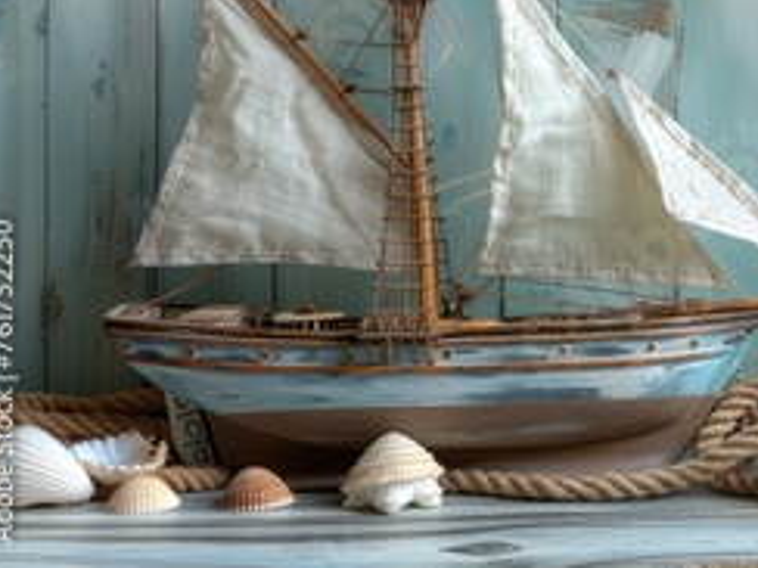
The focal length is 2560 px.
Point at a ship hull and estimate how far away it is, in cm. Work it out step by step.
Pixel: (448, 389)
Edges: (125, 358), (716, 389)
Span in the image = √((716 − 125)² + (389 − 358)²) = 592 px
Real span ≈ 31.3 cm
Depth = focal length × real span / span in the image = 2560 × 31.3 / 592 = 135.4 cm
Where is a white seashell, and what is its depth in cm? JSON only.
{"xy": [32, 470], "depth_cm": 132.0}
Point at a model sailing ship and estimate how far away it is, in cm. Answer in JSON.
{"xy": [392, 234], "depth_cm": 140.7}
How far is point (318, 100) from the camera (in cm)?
142.1
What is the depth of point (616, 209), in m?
1.400
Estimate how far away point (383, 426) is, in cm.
135.2
